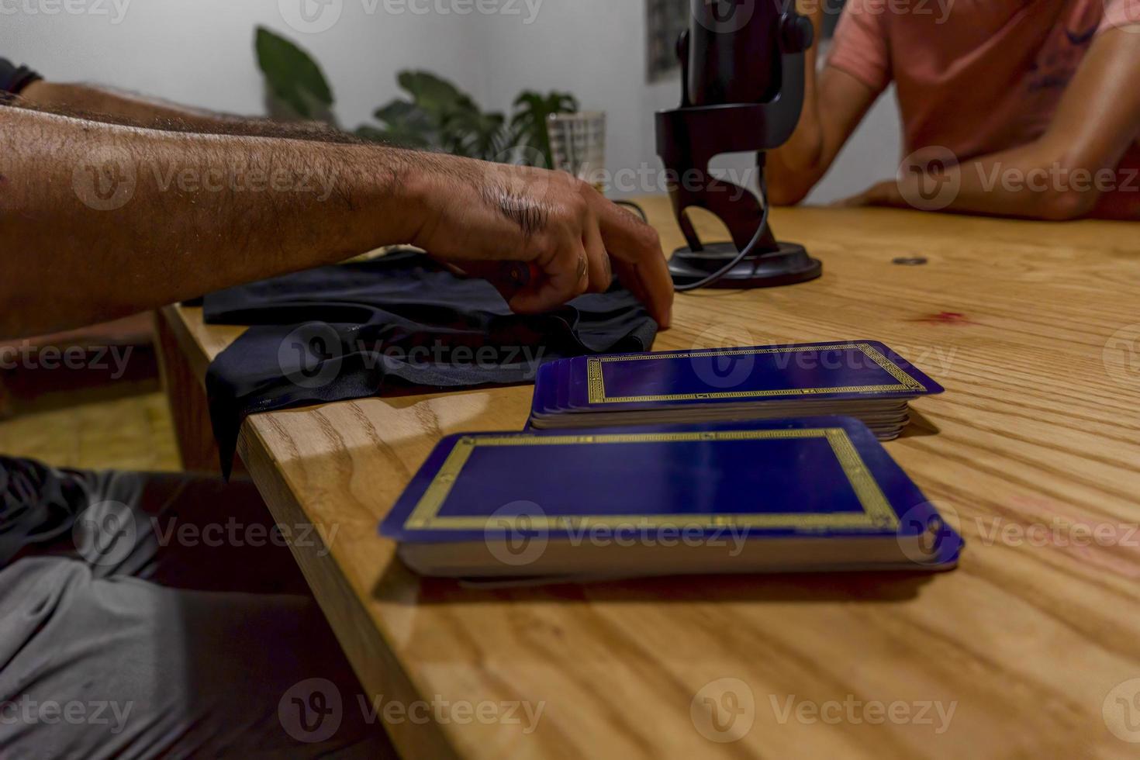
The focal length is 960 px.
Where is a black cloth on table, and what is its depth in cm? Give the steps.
Pixel: (391, 336)
Opposite edges: (213, 361), (647, 316)
Apparent size = sqrt((647 - 213)^2 + (361 - 316)^2) = 436 px
Physical size: about 28.9 cm
Depth = focal length * physical size / apparent size = 960 * 28.9 / 436 = 63.6 cm
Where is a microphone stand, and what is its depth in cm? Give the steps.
Pixel: (730, 198)
Opposite edges: (723, 287), (782, 14)
Apparent size = sqrt((782 - 723)^2 + (287 - 14)^2) = 279 px
Physical size: about 24.0 cm
Depth = focal length * physical size / apparent size = 960 * 24.0 / 279 = 82.6 cm
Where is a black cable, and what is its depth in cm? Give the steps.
Pixel: (741, 253)
Opposite edges: (686, 291), (768, 182)
Apparent size = sqrt((768 - 686)^2 + (291 - 182)^2) = 136 px
Physical size: about 11.5 cm
Depth = focal length * physical size / apparent size = 960 * 11.5 / 136 = 81.2 cm
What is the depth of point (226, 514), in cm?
92.0
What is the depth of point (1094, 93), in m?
1.049
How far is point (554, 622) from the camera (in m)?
0.344
